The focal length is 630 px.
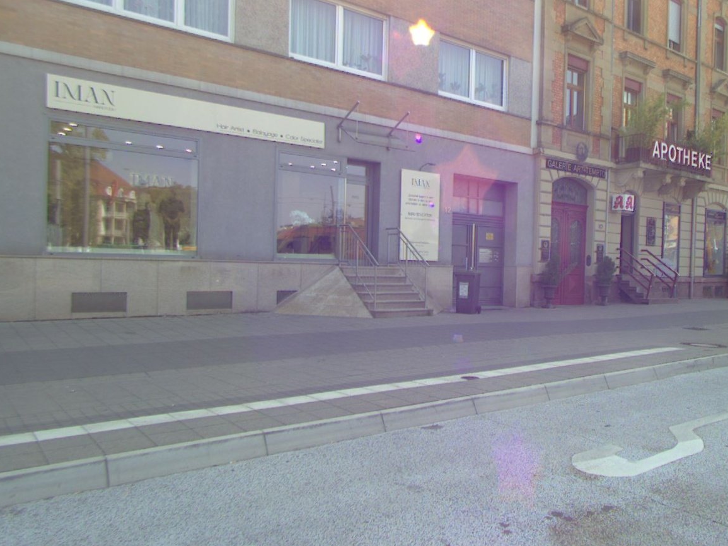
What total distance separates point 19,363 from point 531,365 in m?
5.84

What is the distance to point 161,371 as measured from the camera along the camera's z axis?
289 inches

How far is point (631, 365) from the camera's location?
704 cm

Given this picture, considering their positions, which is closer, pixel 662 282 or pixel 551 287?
pixel 551 287

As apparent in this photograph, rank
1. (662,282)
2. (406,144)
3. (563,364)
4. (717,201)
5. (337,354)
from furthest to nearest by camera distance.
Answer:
(717,201) > (662,282) > (406,144) > (337,354) > (563,364)

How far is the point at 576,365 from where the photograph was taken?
7011 mm

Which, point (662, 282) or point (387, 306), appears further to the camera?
point (662, 282)

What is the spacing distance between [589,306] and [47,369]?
15.0 meters

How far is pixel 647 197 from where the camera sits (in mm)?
21448

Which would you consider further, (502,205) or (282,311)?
(502,205)

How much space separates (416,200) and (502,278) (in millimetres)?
4269

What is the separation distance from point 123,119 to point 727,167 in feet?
75.6

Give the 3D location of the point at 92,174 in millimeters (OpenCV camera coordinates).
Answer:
(-7033, -2473, 17398)

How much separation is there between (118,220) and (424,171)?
25.7ft

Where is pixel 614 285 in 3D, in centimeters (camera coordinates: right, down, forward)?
(859, 43, 2059)

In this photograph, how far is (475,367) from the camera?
23.2 ft

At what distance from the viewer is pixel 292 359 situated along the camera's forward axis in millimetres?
8182

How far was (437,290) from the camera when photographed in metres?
16.3

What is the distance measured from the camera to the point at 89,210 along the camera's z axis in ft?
70.1

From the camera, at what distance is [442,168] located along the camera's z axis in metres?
16.4

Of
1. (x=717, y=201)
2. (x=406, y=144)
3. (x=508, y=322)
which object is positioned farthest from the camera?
(x=717, y=201)

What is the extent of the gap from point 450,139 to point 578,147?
199 inches

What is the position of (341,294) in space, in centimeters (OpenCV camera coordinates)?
(-46, 46, 1375)
